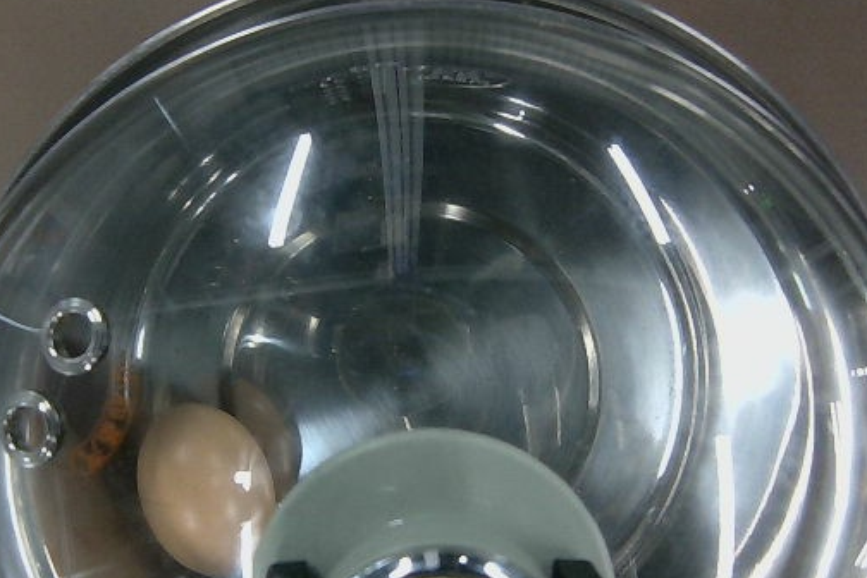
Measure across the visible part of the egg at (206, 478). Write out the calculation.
True size ≈ 4.6 cm
Opposite edges: (171, 553), (235, 420)
Apparent size = sqrt((235 - 171)^2 + (553 - 420)^2) = 148 px
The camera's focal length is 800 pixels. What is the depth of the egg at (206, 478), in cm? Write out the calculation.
Distance from the camera = focal length * true size / apparent size = 800 * 4.6 / 148 = 24.9 cm
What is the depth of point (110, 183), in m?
0.196
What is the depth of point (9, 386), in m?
0.201
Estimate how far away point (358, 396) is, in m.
0.287
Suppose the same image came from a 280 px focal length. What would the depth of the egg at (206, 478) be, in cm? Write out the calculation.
Distance from the camera = focal length * true size / apparent size = 280 * 4.6 / 148 = 8.7 cm
